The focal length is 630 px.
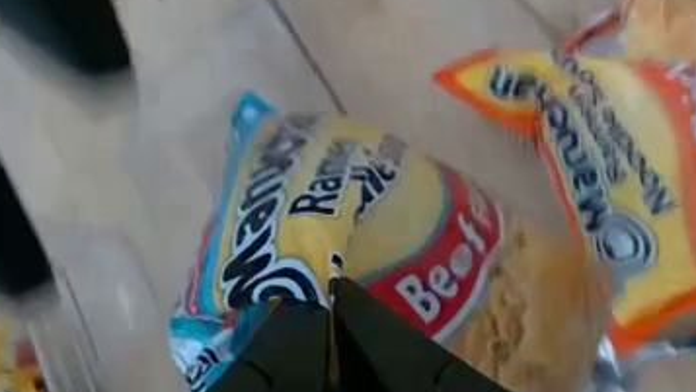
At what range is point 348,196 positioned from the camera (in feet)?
0.377

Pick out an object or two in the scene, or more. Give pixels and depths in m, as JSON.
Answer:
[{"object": "beef packet", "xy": [316, 295], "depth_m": 0.097}]

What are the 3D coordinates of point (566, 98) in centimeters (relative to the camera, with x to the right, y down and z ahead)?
(7.8, -3.6, 24.2)

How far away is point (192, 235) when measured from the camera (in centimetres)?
36.7

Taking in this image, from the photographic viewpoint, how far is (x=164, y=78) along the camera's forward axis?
38.9cm

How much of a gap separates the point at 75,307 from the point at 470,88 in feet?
0.953

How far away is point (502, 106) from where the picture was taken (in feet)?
0.866

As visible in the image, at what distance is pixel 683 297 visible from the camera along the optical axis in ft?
0.753

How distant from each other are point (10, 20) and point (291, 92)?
25.0 cm

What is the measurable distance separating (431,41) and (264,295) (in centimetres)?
24.3

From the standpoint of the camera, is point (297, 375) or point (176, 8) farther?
point (176, 8)

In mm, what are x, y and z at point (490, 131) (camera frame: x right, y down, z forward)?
(64, -30, 304)

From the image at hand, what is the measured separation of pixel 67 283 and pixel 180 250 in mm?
99

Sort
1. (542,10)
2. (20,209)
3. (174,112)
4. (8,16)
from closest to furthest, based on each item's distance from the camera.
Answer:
(8,16), (20,209), (542,10), (174,112)

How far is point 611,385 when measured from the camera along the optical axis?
0.869 feet

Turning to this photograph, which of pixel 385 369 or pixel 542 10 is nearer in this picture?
pixel 385 369

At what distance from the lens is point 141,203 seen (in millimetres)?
385

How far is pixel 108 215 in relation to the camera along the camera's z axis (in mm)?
396
